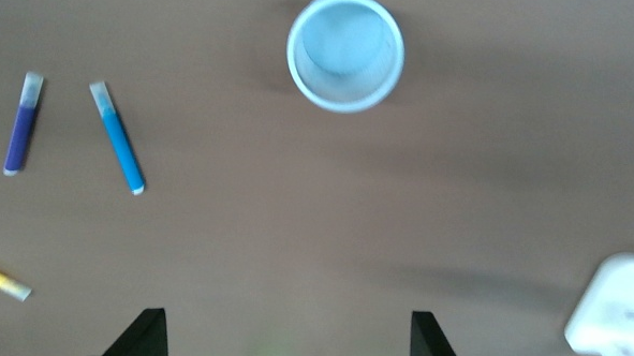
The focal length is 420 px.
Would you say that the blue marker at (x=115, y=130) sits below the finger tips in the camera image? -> no
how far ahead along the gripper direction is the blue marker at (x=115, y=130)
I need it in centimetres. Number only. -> 30.2
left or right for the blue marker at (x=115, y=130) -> left
